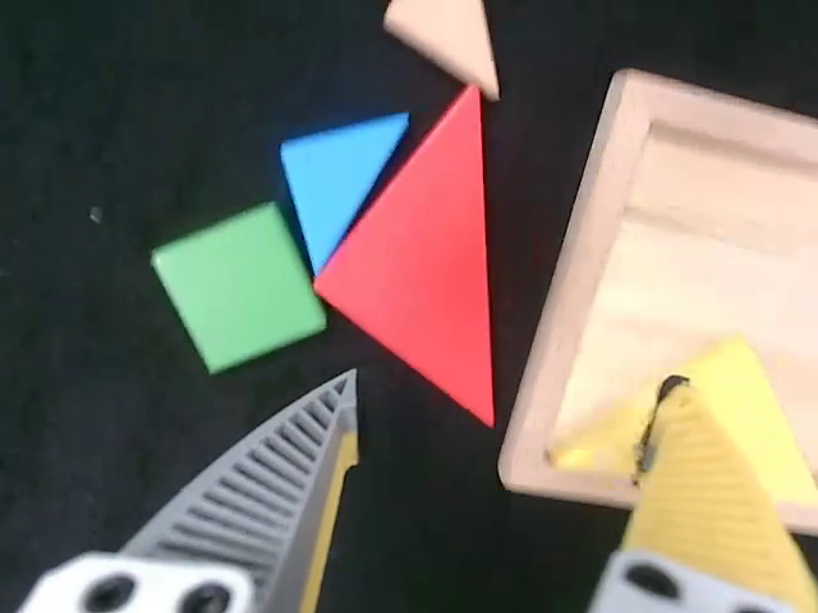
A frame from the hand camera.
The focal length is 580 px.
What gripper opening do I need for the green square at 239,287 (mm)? About 36 millimetres.
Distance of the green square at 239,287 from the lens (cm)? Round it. Looks like 16 centimetres.
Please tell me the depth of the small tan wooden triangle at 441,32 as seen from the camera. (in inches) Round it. Roughly 6 inches.
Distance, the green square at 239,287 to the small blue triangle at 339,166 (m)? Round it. That's roughly 0.04 metres.
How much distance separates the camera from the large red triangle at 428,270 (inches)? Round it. Roughly 6 inches.
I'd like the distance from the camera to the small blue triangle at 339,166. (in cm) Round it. About 15 centimetres from the camera.
